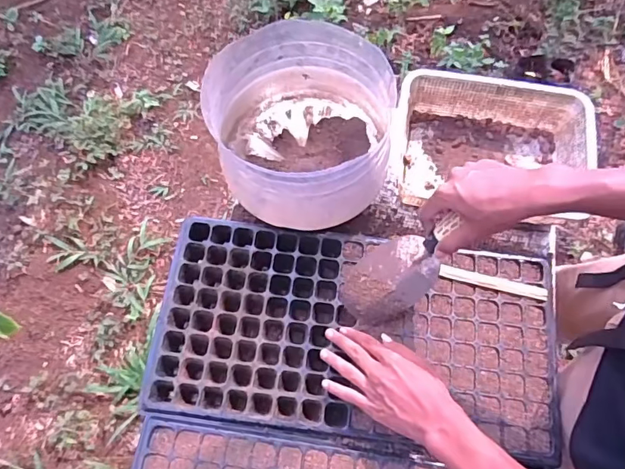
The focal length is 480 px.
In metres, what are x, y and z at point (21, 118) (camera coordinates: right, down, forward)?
(-0.989, -0.393, 1.650)

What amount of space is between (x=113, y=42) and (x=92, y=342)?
1157mm

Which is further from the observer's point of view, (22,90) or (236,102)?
(22,90)

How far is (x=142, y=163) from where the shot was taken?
1627 millimetres

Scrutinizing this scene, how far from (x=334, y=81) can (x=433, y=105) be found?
179 mm

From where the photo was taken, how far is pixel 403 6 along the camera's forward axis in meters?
1.746

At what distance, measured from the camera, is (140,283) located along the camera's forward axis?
144.6 cm

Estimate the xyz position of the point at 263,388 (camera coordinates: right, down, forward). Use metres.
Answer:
(-0.064, 0.199, 0.612)

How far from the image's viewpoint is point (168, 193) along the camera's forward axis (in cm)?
158.8

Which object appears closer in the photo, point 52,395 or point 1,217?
point 52,395

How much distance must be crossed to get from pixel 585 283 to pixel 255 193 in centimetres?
51.4

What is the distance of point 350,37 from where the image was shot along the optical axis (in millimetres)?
641

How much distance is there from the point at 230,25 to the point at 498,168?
1.689 metres

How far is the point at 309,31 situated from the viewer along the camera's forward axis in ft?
2.153

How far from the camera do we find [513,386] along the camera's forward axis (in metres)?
0.605

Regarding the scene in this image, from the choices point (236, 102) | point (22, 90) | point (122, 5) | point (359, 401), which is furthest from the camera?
point (122, 5)

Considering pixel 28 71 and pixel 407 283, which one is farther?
pixel 28 71

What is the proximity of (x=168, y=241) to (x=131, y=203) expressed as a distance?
7.32 inches

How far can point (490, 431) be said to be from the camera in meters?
0.584

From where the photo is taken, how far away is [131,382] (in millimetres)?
1300

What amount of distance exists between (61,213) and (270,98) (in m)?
0.995

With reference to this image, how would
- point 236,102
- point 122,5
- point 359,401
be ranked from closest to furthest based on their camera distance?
point 359,401 → point 236,102 → point 122,5

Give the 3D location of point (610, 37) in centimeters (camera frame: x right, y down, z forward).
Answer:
(115.6, -76.3, 183.7)
